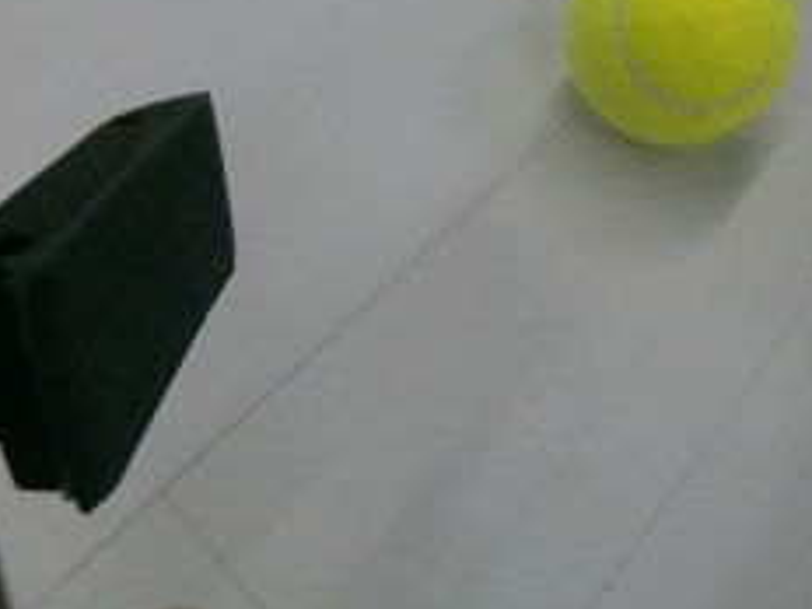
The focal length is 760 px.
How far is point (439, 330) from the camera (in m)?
0.207
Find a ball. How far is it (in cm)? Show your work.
Position in the image: (680, 29)
Edge pixels: (565, 29), (796, 29)
Apparent size = 796 - 565 = 231 px
Real size ≈ 6.4 cm
Depth = focal length × real size / apparent size = 760 × 6.4 / 231 = 21.1 cm
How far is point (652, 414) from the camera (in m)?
0.201
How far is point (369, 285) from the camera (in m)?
0.212
